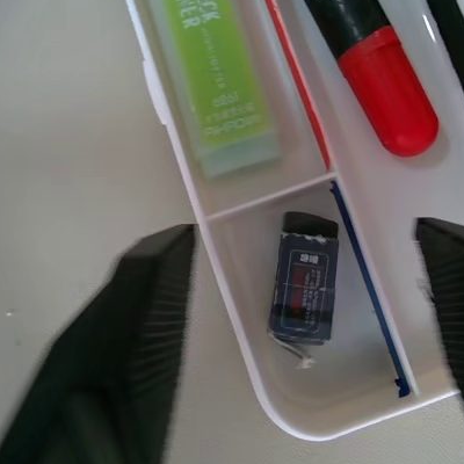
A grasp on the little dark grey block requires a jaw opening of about 1.6 cm.
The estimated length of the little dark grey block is 3.6 cm.
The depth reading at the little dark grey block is 12.7 cm.
